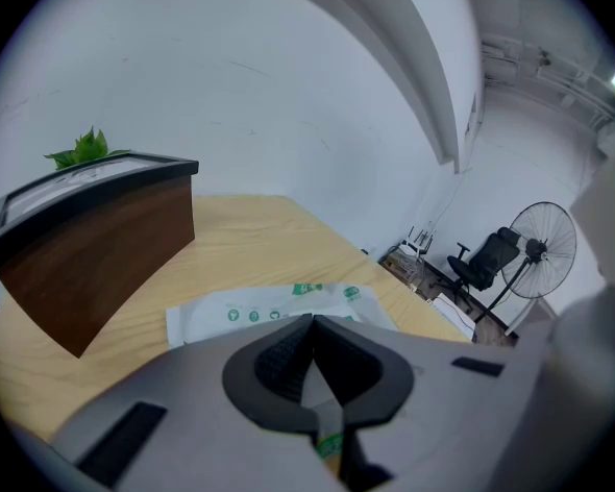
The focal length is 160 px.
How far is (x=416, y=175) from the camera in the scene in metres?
1.02

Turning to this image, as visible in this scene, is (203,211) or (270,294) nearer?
(270,294)

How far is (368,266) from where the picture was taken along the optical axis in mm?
281

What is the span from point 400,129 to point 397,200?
0.53 m

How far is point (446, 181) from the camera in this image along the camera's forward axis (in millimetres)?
1619

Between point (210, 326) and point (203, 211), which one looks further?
point (203, 211)

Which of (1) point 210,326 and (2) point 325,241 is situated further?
(2) point 325,241

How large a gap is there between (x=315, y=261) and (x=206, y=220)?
20.8cm

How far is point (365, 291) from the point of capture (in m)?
0.16

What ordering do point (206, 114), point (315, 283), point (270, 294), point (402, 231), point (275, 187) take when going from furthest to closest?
point (402, 231) > point (275, 187) > point (206, 114) > point (315, 283) > point (270, 294)

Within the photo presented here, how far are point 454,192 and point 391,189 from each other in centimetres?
183.7

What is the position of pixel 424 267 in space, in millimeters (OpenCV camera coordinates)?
(1863, 360, 2151)

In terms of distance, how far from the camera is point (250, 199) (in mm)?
387

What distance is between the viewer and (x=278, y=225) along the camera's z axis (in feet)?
1.04

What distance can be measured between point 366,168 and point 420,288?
175.2 cm

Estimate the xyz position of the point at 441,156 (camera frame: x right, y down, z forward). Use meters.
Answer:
(1.414, -0.933, 1.204)

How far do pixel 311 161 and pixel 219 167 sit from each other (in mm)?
278

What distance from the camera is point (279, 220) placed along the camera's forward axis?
33.7 cm

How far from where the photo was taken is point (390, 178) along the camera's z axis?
81.5 cm

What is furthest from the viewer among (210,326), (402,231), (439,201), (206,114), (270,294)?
(439,201)

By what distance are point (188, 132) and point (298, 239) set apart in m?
0.33

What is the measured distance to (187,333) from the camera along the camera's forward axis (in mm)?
79

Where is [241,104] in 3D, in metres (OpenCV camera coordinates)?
(-0.155, -0.320, 0.269)
